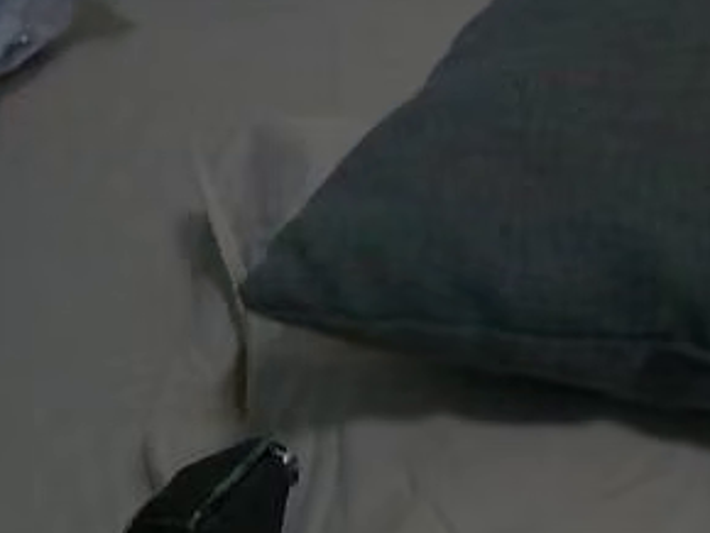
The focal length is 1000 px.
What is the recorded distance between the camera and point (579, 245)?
271 millimetres

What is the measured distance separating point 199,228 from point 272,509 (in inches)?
19.07

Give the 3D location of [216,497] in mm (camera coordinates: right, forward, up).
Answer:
(-13, 94, -21)

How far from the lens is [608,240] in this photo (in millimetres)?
269

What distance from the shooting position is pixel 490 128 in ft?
0.968

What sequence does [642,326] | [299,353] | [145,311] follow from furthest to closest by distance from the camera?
1. [145,311]
2. [299,353]
3. [642,326]

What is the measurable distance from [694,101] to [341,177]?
10.6 cm

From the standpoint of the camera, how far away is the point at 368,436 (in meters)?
0.334

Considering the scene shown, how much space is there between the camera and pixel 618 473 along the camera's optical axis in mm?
301

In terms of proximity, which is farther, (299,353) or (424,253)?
(299,353)

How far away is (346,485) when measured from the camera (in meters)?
0.324

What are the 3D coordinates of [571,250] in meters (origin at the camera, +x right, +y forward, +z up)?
(0.059, 0.272, 0.005)

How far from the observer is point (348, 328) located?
0.977ft

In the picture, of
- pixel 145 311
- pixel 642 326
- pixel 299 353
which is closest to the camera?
pixel 642 326

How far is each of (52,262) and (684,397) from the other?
15.95 inches

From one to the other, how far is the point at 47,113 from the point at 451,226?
0.496 meters

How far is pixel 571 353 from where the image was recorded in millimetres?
282

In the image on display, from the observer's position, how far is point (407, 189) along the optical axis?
0.291 metres

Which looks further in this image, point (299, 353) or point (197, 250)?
point (197, 250)

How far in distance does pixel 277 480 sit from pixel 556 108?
206 millimetres

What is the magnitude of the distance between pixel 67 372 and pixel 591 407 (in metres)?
0.297

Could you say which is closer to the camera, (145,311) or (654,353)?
(654,353)

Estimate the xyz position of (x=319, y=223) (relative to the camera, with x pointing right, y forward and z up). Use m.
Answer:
(-0.010, 0.297, 0.012)
